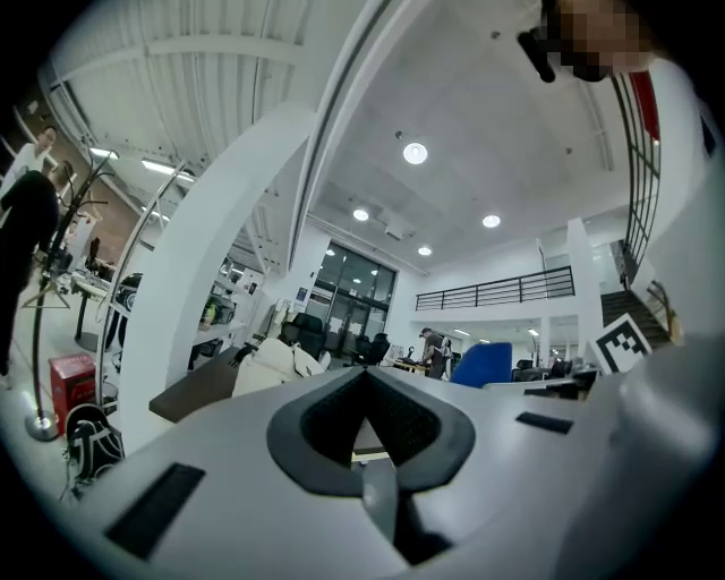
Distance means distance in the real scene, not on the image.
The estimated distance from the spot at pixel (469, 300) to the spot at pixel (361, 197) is 5.45 m.
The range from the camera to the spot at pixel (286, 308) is 5.45 m.
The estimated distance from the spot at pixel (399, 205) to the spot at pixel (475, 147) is 3.11 m.
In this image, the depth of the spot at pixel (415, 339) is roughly 7.31 m.
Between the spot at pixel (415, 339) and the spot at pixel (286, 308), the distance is 5.52 m.
